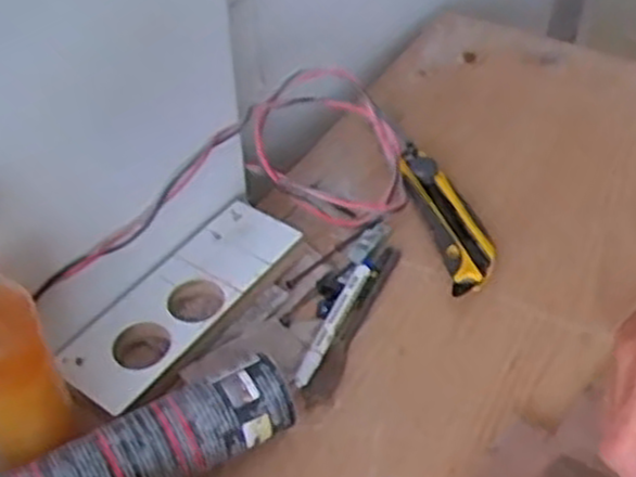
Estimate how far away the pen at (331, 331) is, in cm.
57.1
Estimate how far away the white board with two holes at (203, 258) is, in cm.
57.0
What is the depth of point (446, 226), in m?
0.63
